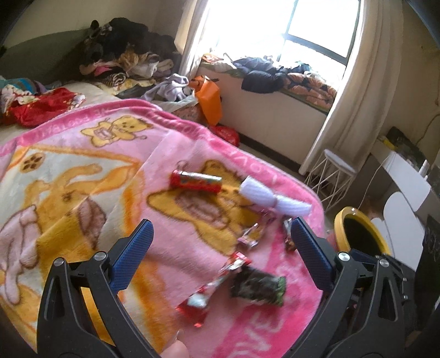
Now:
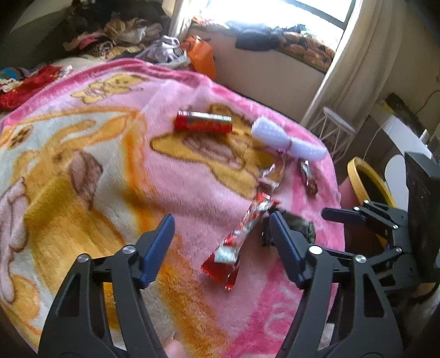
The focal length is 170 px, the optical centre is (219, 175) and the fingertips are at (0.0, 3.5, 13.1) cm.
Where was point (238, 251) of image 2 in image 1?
[208, 299]
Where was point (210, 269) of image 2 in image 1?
[184, 309]
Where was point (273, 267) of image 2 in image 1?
[241, 313]
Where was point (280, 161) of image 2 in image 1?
[261, 221]
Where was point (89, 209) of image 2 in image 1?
[93, 249]
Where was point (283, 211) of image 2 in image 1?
[252, 269]
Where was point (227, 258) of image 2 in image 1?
[198, 303]
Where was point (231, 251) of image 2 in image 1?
[201, 298]
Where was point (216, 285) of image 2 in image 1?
[189, 322]
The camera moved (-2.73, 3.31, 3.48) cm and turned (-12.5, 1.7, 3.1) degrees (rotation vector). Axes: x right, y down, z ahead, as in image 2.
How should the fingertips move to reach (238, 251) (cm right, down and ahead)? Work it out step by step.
Same point in image 1: (208, 299)
Lens distortion: too large to triangulate
Depth ≈ 13.8 cm
Right of the camera ≈ 1.7 cm
Down from the camera ≈ 6.7 cm
Offset = (right, down, depth) - fingertips = (1.7, 6.7, 13.8) - (0.0, 3.5, 13.1) = (1.7, 3.2, 0.7) cm
Between the fingers? no
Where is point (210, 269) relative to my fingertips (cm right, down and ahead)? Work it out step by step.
Same point in image 1: (184, 309)
Lens distortion: too large to triangulate
Depth ≈ 12.8 cm
Right of the camera ≈ -0.8 cm
Down from the camera ≈ 8.0 cm
Offset = (right, down, depth) - fingertips = (-0.8, 8.0, 12.8) - (0.0, 3.5, 13.1) = (-0.8, 4.5, -0.3) cm
Between the fingers? no
